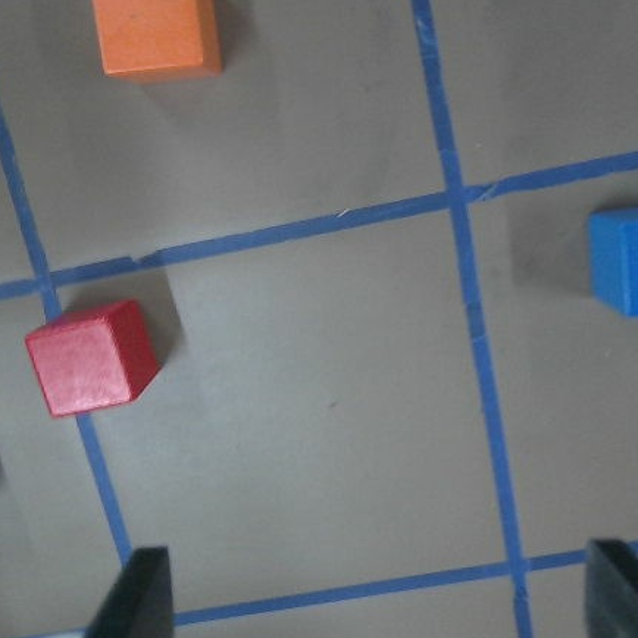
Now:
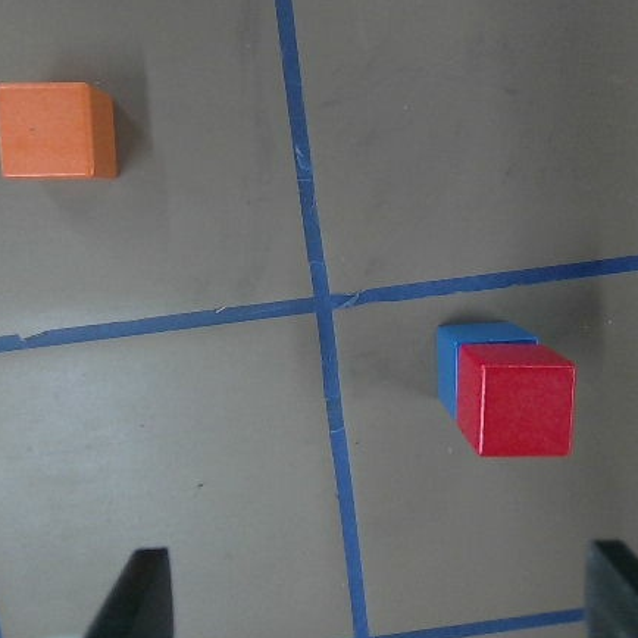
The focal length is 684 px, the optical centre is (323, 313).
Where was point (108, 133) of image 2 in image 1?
[210, 19]
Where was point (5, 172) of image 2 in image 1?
[107, 68]
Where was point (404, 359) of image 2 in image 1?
[551, 253]
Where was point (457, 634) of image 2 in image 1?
hidden
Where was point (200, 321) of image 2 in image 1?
[322, 227]
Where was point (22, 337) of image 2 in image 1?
[135, 258]
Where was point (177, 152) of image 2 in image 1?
[285, 37]
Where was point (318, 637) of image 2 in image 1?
[465, 560]
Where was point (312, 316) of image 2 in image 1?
[445, 213]
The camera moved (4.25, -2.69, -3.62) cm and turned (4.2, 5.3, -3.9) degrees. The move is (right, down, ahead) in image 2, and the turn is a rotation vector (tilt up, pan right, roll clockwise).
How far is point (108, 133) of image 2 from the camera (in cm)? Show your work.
Same point in image 1: (210, 19)
Lens distortion: small
Without the rotation = (210, 19) rotated by (-4.2, -5.3, 3.9) degrees = (167, 63)
Parallax in y = 63 − 133 = -70 px
Pixels from centre = 63 − 313 = -250 px
Depth = (focal length × move down − pixels from centre × move ahead) ÷ parallax = (684 × (-2.69) − (-250) × (-3.62)) ÷ (-70) = (-1839.96 − 905) ÷ (-70) = -2744.96 ÷ (-70) = 39.2 cm
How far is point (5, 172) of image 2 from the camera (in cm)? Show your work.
Same point in image 1: (107, 68)
Lens distortion: small
Without the rotation = (107, 68) rotated by (-4.2, -5.3, 3.9) degrees = (57, 100)
Parallax in y = 100 − 172 = -72 px
Pixels from centre = 100 − 313 = -213 px
Depth = (focal length × move down − pixels from centre × move ahead) ÷ parallax = (684 × (-2.69) − (-213) × (-3.62)) ÷ (-72) = (-1839.96 − 771.06) ÷ (-72) = -2611.02 ÷ (-72) = 36.3 cm
